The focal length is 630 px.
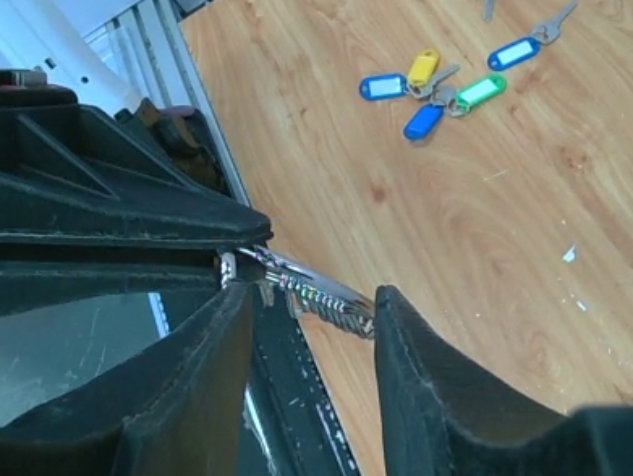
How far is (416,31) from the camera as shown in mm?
624

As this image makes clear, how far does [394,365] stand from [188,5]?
81.1cm

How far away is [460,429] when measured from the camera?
0.218 ft

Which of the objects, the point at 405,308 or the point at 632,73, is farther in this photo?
the point at 632,73

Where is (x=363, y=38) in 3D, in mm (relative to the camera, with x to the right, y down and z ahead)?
(49, -208, 647)

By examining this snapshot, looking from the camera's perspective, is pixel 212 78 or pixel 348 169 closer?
pixel 348 169

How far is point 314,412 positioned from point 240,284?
404mm

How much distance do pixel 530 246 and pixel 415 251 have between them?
0.314ft

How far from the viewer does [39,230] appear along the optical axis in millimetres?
154

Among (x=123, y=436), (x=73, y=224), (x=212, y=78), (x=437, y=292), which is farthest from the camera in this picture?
(x=212, y=78)

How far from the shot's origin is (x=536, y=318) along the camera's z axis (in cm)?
48.5

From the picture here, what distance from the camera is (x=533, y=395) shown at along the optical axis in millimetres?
468

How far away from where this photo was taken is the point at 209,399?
9.9cm

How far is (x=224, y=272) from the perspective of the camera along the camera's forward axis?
0.550 ft

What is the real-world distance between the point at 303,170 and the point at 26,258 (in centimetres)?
46.6

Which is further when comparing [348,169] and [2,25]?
[348,169]

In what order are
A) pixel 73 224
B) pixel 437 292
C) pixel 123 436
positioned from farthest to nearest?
pixel 437 292 > pixel 73 224 > pixel 123 436

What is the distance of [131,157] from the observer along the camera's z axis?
19.2 cm

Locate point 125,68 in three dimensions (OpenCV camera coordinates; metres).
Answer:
(-0.231, -0.205, 0.762)

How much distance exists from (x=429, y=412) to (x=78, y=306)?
0.639m

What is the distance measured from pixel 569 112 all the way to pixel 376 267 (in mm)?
214

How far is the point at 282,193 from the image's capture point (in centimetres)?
61.6

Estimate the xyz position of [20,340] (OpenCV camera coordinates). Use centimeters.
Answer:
(-31.0, 10.7, 67.1)
